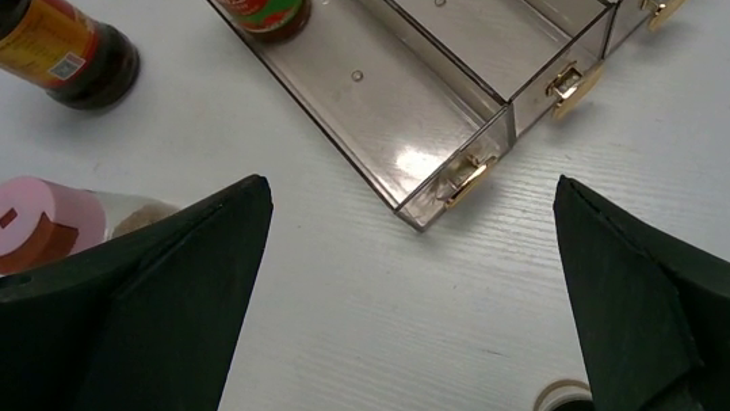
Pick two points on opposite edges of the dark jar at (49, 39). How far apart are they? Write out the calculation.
Actual span ~ 5.4 cm
Opposite edges: (23, 77), (73, 7)
Span in pixels = sqrt((73 - 23)**2 + (77 - 7)**2) = 86 px
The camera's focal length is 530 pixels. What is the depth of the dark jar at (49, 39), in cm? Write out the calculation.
Depth = focal length * actual span / span in pixels = 530 * 5.4 / 86 = 33.3 cm
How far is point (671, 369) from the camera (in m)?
0.079
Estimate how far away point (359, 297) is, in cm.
31.5
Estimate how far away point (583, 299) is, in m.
0.123
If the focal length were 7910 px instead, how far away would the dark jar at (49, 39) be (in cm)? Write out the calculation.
Depth = focal length * actual span / span in pixels = 7910 * 5.4 / 86 = 496.7 cm
